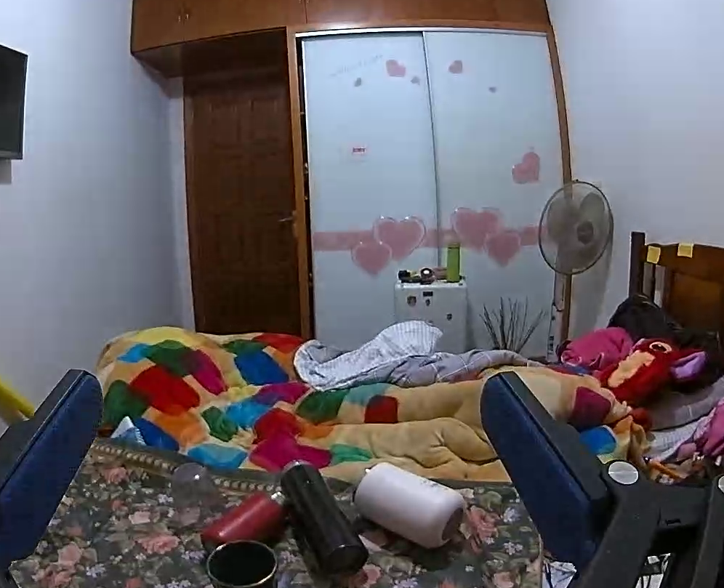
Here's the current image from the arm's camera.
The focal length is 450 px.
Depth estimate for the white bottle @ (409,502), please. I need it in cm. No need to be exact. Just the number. 52
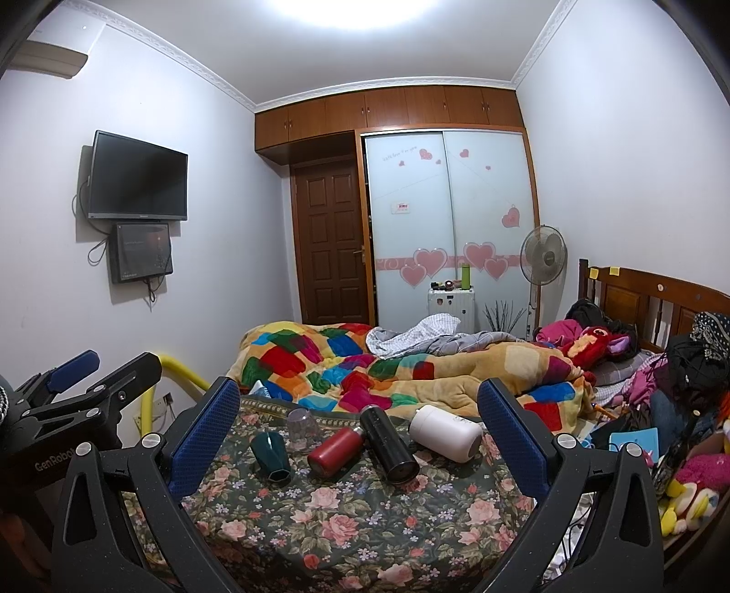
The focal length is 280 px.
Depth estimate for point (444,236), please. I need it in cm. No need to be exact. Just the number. 224
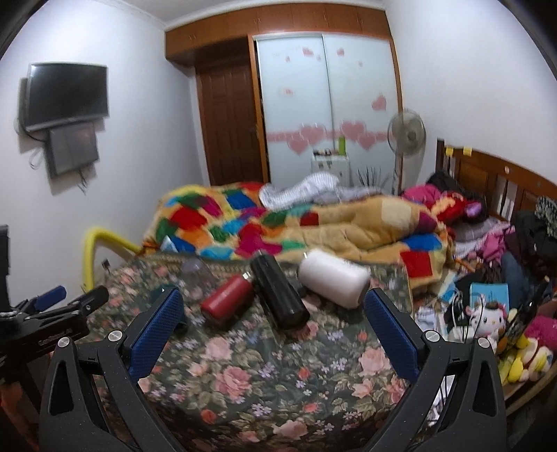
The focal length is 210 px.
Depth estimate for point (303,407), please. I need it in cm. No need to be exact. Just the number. 23
